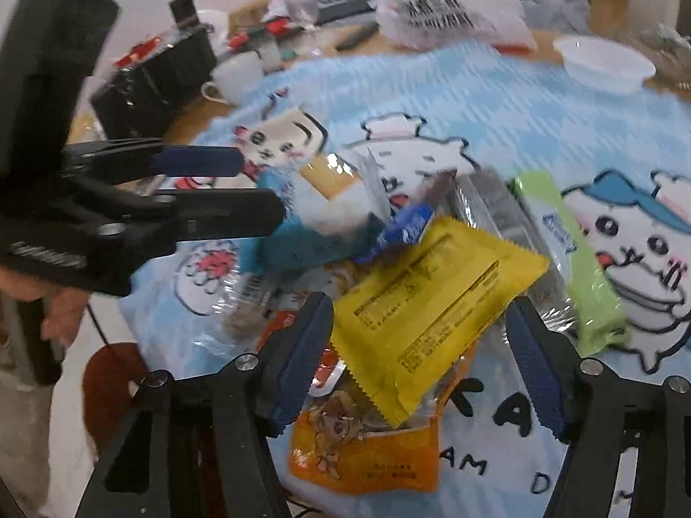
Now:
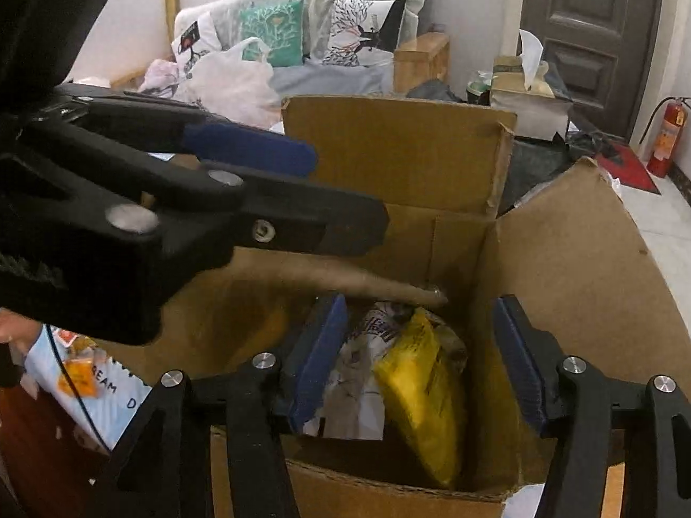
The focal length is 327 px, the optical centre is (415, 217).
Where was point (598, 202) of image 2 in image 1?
out of view
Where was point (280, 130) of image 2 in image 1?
[569, 48]
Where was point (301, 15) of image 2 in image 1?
out of view
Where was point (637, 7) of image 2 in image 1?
out of view
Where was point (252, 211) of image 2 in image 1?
on the gripper
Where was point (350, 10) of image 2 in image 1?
out of view
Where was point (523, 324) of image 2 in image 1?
on the gripper
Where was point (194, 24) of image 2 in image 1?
out of view
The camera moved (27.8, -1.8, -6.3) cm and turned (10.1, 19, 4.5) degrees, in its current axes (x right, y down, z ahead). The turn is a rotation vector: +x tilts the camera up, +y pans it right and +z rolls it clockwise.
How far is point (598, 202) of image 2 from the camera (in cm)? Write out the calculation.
In image 1: out of view, so can't triangulate
Estimated depth ≈ 13.7 cm
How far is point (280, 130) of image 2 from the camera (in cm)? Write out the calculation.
In image 1: (569, 48)
Lens distortion: too large to triangulate
Estimated depth ≈ 49.5 cm
